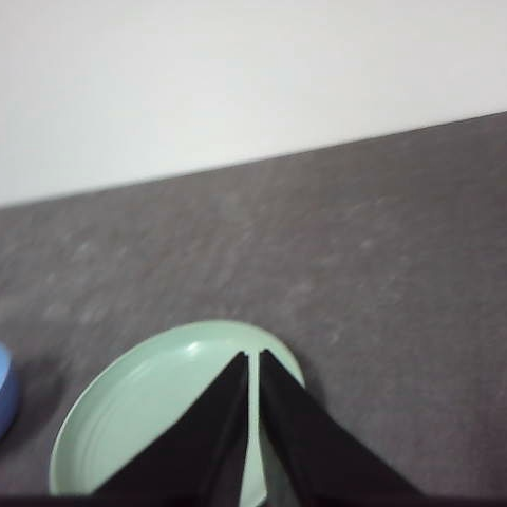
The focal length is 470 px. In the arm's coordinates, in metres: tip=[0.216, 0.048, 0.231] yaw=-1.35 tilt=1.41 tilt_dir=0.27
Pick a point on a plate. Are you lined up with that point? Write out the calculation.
Plate: at (153, 417)
Going straight down, the gripper lands: below the picture
Error right in the picture ≈ -0.152 m
Error up in the picture ≈ 0.182 m
Picture right, in the arm's axes = (cos(yaw), sin(yaw)) = (cos(-1.35), sin(-1.35)) = (0.219, -0.976)
Picture up, in the arm's axes = (-sin(yaw), cos(yaw)) = (0.976, 0.219)
Move = error right × picture right + error up × picture up = -0.152 × (0.219, -0.976) + 0.182 × (0.976, 0.219) = (0.144, 0.188) m
Target = tip + move = (0.216, 0.048) + (0.144, 0.188) = (0.360, 0.236) m
Length of the move = √(0.144² + 0.188²) = 0.237 m
Lined up (within 0.02 m)? 0.237 ≥ 0.02, so no
